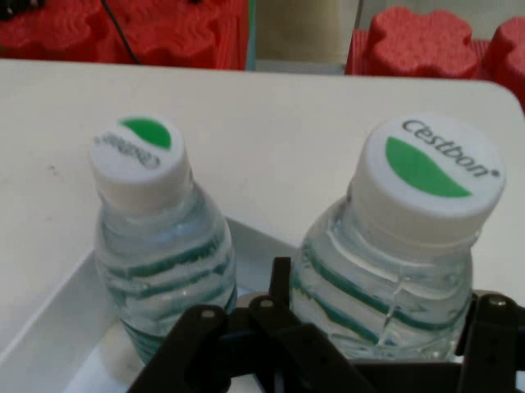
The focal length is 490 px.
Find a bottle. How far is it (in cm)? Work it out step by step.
Pixel: (165, 258)
Endpoints: (96, 260), (211, 201)
Size in pixels = sqrt((211 - 96)^2 + (260 - 201)^2) = 129 px
Physical size: about 5.2 cm
Distance = focal length * physical size / size in pixels = 490 * 5.2 / 129 = 19.8 cm
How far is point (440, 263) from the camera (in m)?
0.130
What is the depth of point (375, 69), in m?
0.587
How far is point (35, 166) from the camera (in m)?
0.415
